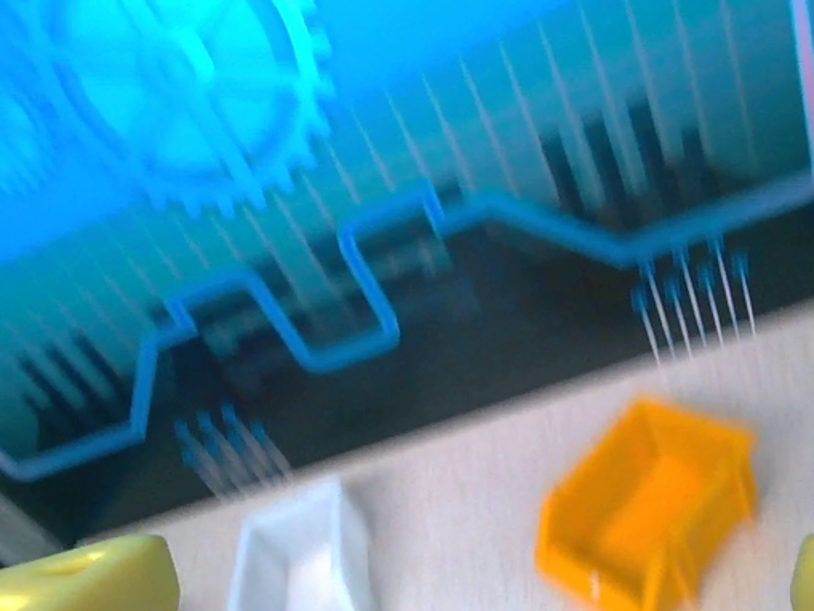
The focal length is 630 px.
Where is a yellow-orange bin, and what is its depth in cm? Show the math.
Location: (635, 525)
Edges: (586, 599), (710, 419)
Span in the image = √((710 − 586)² + (599 − 419)²) = 219 px
True span ≈ 18.2 cm
Distance from the camera = focal length × true span / span in the image = 630 × 18.2 / 219 = 52.4 cm
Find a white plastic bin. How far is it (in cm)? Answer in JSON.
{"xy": [301, 602], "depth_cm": 64.7}
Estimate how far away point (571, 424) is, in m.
0.706
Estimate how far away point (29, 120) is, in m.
0.600
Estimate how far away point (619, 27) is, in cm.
54.6
